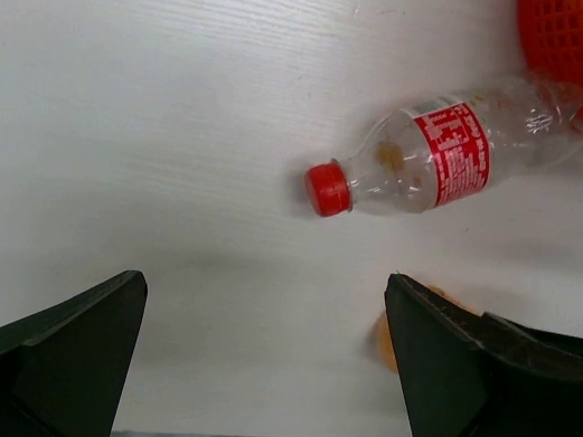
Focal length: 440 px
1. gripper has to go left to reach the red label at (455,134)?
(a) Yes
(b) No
b
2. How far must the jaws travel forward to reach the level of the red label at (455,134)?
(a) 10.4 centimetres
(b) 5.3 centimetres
a
